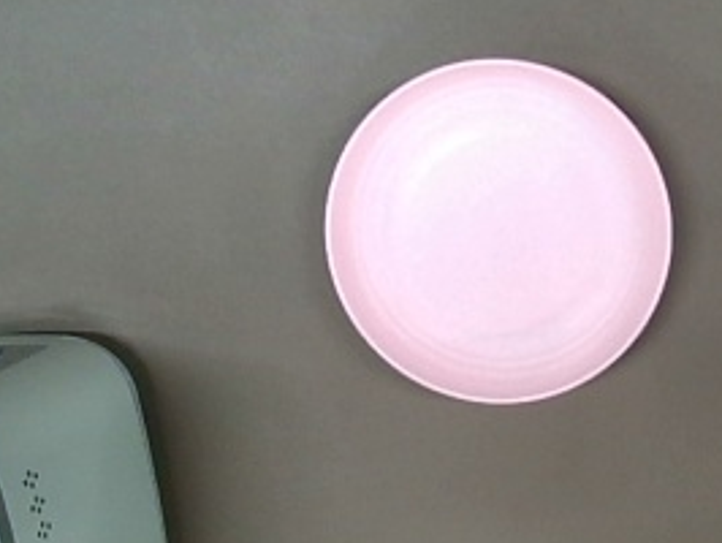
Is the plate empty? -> Yes, it's empty.
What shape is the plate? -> The plate is round.
How far back from the lens is the spot at pixel [533, 50], in cm? -> Approx. 60.1 centimeters
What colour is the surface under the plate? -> Brownish grey.
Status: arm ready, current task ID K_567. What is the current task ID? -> The current task ID is K_567.
Depth reading at the spot at pixel [88, 476], in cm? -> Approx. 60.4 centimeters
Give me the depth of the spot at pixel [527, 196]. Answer in cm. -> Approx. 61.1 centimeters
Distance of the pink plate @ [498, 229] from the lens, in cm? -> Approx. 61.8 centimeters
